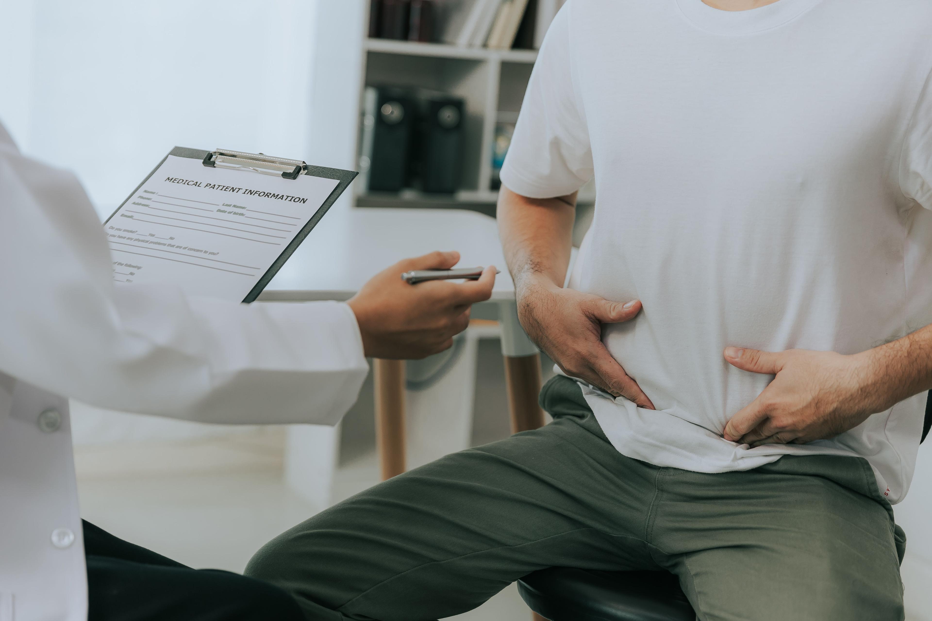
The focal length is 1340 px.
Where along the depth axis is the silver pen seen at [443, 275], counting from the camera, in feet? Reply in plain English. It's about 4.9 feet away.
Can you tell how far the clipboard is from the camera, in feet? Reply in plain English. It's about 5.4 feet away.
the depth at the medical form paper, in feet? Reply in plain English. 5.1 feet.
